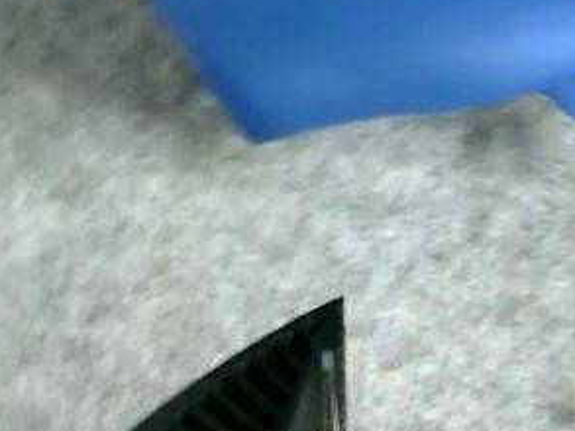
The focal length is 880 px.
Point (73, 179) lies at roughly 15.8 cm from the camera.
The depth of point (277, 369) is 11.7 cm.
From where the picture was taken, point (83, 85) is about 15.4 cm away.
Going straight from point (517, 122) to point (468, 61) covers 2.9 cm.
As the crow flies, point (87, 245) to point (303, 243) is 3.8 cm.
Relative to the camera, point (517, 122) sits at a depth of 14.8 cm.
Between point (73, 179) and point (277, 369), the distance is 6.0 cm.
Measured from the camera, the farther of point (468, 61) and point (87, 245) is point (87, 245).
